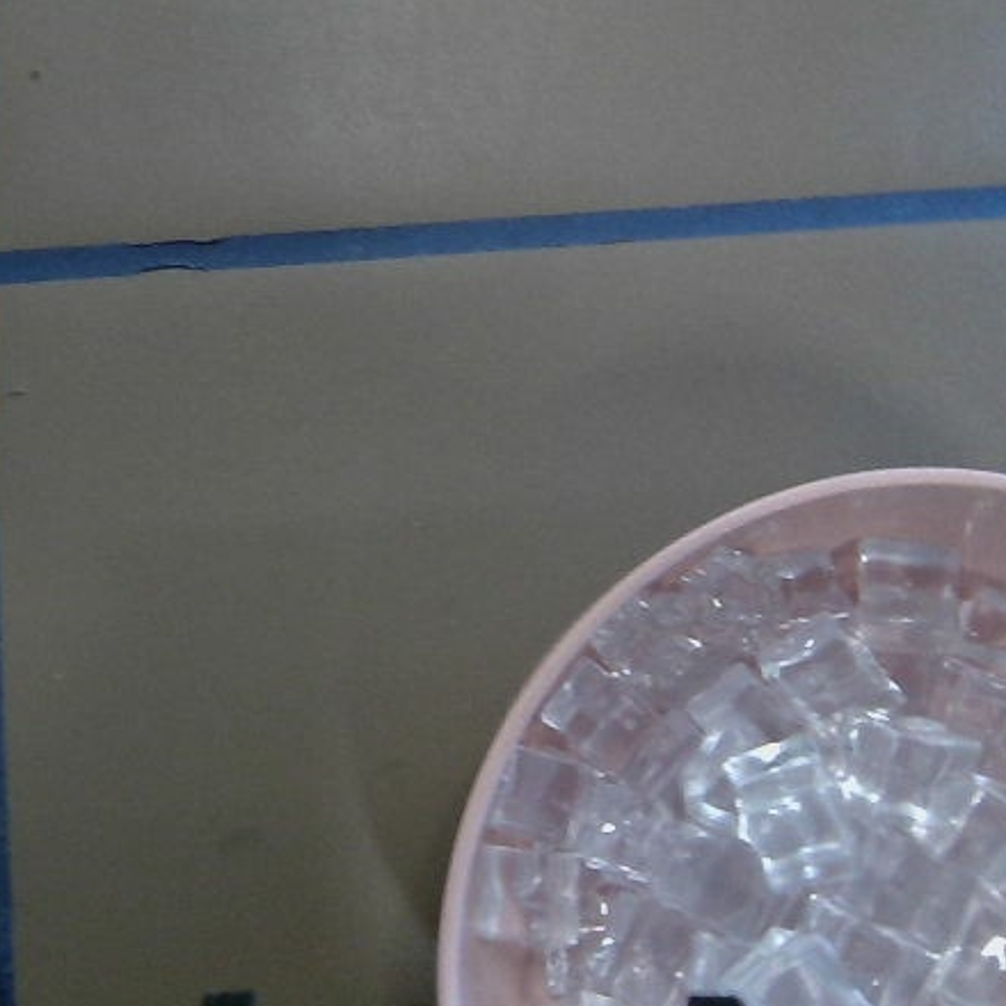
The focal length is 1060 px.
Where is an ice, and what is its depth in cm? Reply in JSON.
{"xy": [821, 666], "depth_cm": 26.0}
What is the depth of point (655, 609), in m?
0.265
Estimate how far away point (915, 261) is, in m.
0.325
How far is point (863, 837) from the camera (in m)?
0.252
